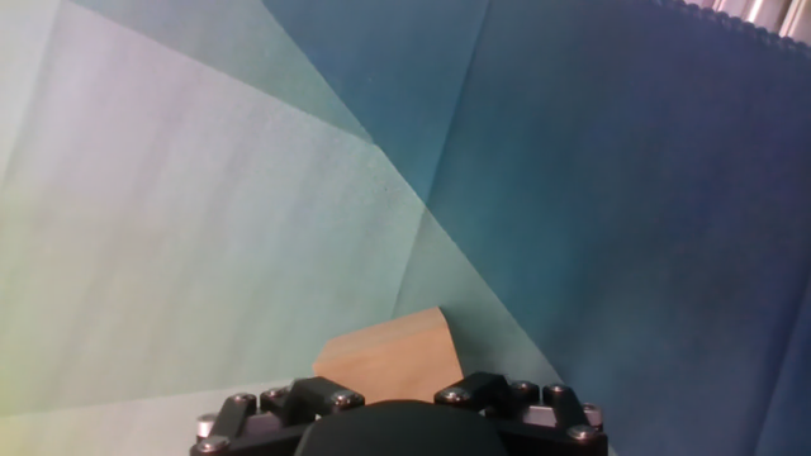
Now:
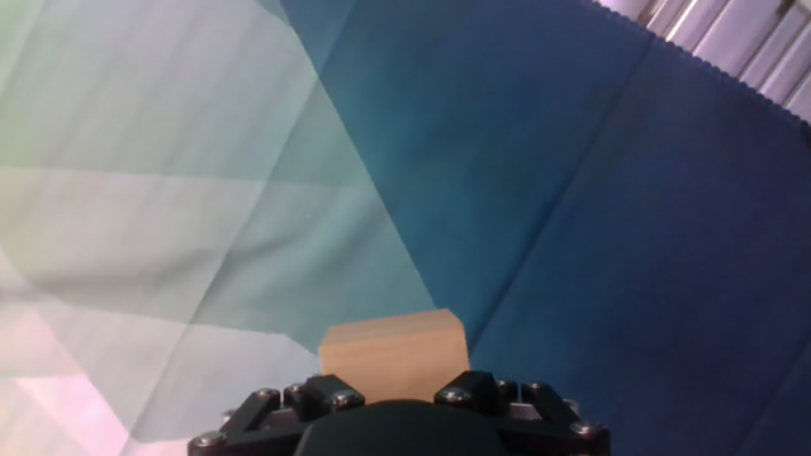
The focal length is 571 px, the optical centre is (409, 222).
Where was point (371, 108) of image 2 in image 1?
[508, 233]
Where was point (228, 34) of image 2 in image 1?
[287, 169]
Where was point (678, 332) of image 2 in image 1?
out of view
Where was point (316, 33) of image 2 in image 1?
[411, 145]
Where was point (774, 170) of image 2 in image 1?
out of view
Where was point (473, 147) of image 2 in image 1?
[662, 262]
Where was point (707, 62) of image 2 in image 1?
out of view
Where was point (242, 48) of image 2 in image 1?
[310, 184]
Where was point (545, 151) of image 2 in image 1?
[763, 249]
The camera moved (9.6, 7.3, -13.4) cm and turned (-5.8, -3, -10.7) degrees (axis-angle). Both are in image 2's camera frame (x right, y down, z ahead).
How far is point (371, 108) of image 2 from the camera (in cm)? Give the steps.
Match in image 1: (508, 233)
Lens distortion: small
Without the rotation = (508, 233) rotated by (5.8, 3, 10.7) degrees = (541, 196)
Disparity in x = 541 − 371 = 170 px
Pixels from centre = 541 − 409 = 132 px
Depth = (focal length × move right − pixels from centre × move ahead) ÷ disparity = (571 × 9.6 − 132 × (-13.4)) ÷ 170 = (5481.6 − (-1768.8)) ÷ 170 = 7250.4 ÷ 170 = 42.6 cm
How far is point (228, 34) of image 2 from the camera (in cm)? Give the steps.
Match in image 1: (287, 169)
Lens distortion: small
Without the rotation = (287, 169) rotated by (5.8, 3, 10.7) degrees = (333, 92)
Disparity in x = 333 − 228 = 105 px
Pixels from centre = 333 − 409 = -76 px
Depth = (focal length × move right − pixels from centre × move ahead) ÷ disparity = (571 × 9.6 − (-76) × (-13.4)) ÷ 105 = (5481.6 − 1018.4) ÷ 105 = 4463.2 ÷ 105 = 42.5 cm
